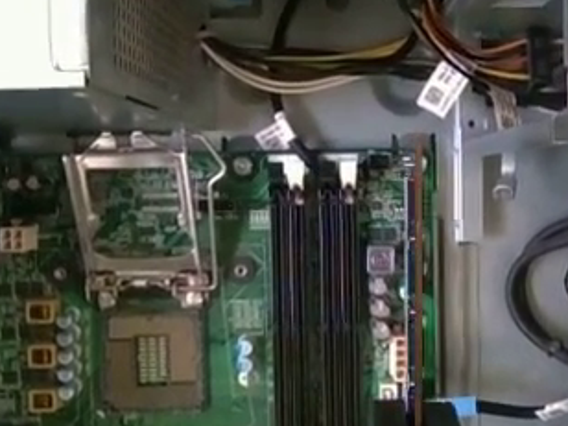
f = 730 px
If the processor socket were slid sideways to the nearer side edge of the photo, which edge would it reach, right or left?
Left
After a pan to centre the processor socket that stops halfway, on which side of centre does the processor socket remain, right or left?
Left
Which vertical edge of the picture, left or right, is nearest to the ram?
Right
